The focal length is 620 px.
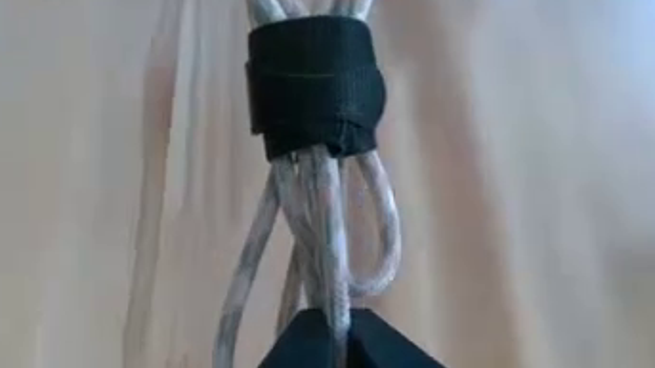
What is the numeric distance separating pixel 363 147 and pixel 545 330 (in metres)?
0.24

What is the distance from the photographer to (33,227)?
0.26 m

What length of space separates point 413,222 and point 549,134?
118 mm

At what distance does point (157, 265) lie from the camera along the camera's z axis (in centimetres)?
27.1

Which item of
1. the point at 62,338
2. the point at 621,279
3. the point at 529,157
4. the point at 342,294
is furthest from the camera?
the point at 529,157

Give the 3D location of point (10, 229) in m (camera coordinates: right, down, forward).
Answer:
(-0.138, 0.020, 0.259)

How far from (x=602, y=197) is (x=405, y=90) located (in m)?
0.13

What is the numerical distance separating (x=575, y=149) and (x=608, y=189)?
3.0cm

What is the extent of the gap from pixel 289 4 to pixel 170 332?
189 millimetres

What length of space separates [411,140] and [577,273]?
0.11 metres

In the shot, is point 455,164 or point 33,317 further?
point 455,164

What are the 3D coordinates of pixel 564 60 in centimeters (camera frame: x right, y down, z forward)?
(15.4, -8.0, 42.1)

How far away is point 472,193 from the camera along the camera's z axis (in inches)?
13.53

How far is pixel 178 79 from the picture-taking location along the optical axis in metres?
0.33

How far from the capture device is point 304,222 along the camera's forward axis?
0.10m

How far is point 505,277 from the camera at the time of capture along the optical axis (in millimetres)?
321

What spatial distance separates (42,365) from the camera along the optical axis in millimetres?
236

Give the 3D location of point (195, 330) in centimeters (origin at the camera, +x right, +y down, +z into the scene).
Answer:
(-5.7, 6.4, 26.1)

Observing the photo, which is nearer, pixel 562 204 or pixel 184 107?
pixel 184 107

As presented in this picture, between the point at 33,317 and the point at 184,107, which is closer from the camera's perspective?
the point at 33,317

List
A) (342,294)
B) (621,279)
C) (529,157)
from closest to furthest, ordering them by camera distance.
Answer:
(342,294)
(621,279)
(529,157)

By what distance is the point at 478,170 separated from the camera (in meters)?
0.35

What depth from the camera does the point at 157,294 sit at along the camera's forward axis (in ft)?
0.87
